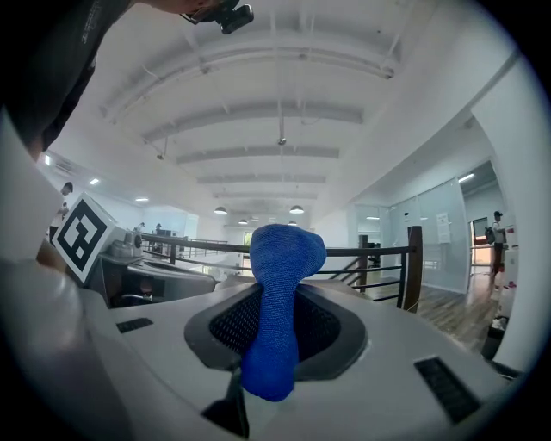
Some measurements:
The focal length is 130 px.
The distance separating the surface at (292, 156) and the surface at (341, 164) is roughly 1.48 meters.
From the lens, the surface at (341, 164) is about 3.44 meters away.
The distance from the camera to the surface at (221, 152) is 3.54 meters.
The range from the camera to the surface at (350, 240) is 3.40 meters.
